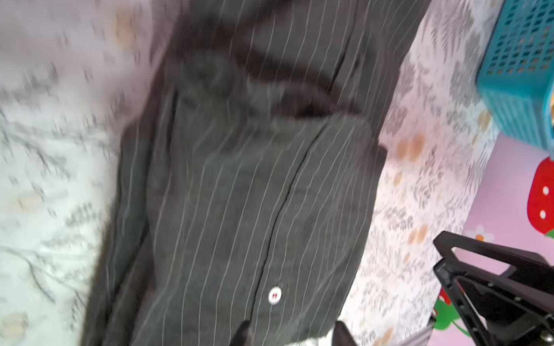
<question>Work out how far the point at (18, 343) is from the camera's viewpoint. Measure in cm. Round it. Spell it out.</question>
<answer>fifteen centimetres</answer>
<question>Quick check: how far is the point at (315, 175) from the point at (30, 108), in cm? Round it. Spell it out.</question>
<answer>sixteen centimetres</answer>
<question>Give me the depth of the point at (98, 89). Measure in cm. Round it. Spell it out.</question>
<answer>fifteen centimetres</answer>
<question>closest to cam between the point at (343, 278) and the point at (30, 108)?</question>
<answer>the point at (30, 108)</answer>
